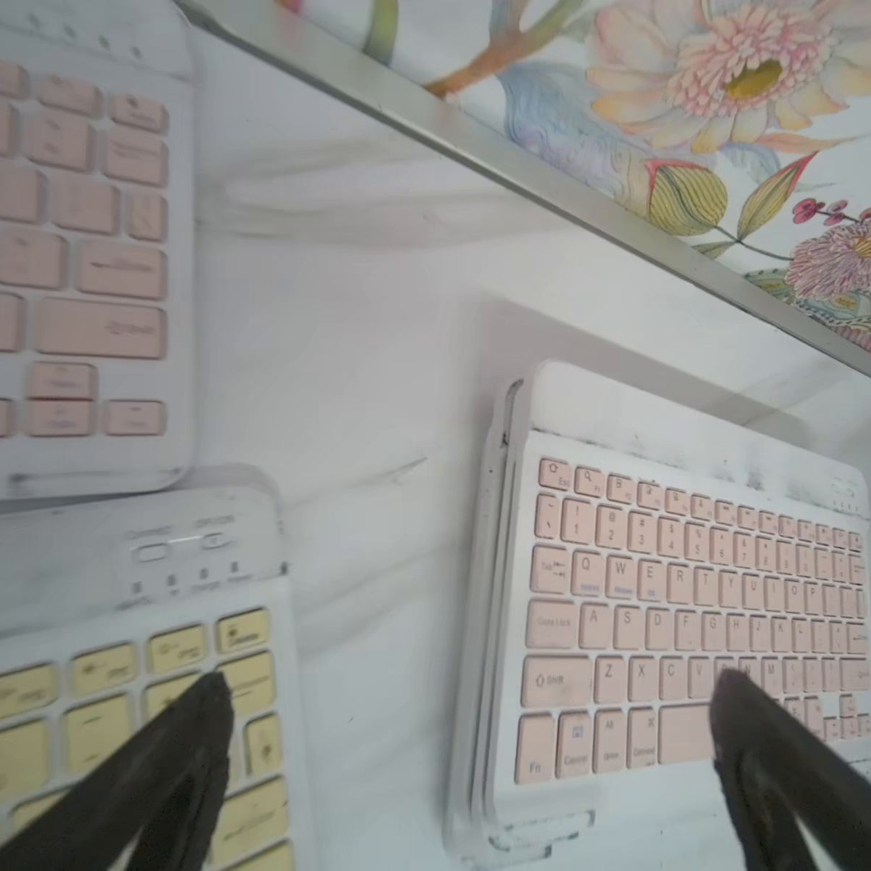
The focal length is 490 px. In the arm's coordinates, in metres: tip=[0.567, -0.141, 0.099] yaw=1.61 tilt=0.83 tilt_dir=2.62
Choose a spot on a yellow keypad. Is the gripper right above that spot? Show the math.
Yellow keypad: at (14, 751)
Spot straight below the gripper: (354, 632)
Error right in the image ≈ -0.083 m
Error up in the image ≈ -0.018 m
Image right, in the arm's axes = (cos(yaw), sin(yaw)) = (cos(1.61), sin(1.61)) = (-0.039, 0.999)
Image up, in the arm's axes = (-sin(yaw), cos(yaw)) = (-0.999, -0.039)
Move = error right * image right + error up * image up = -0.083 * (-0.039, 0.999) + (-0.018) * (-0.999, -0.039) = (0.021, -0.082) m
New position = tip + move = (0.567, -0.141) + (0.021, -0.082) = (0.588, -0.223) m
Length of the move = sqrt(0.021^2 + (-0.082)^2) = 0.085 m
Lined up (within 0.02 m)? 0.085 >= 0.02, so no
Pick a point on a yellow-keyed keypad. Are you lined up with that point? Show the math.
Yellow-keyed keypad: at (101, 669)
Spot straight below the gripper: (354, 632)
Error right in the image ≈ -0.068 m
Error up in the image ≈ -0.002 m
Image right, in the arm's axes = (cos(yaw), sin(yaw)) = (cos(1.61), sin(1.61)) = (-0.039, 0.999)
Image up, in the arm's axes = (-sin(yaw), cos(yaw)) = (-0.999, -0.039)
Move = error right * image right + error up * image up = -0.068 * (-0.039, 0.999) + (-0.002) * (-0.999, -0.039) = (0.005, -0.068) m
New position = tip + move = (0.567, -0.141) + (0.005, -0.068) = (0.572, -0.209) m
Length of the move = sqrt(0.005^2 + (-0.068)^2) = 0.068 m
Lined up (within 0.02 m)? 0.068 >= 0.02, so no
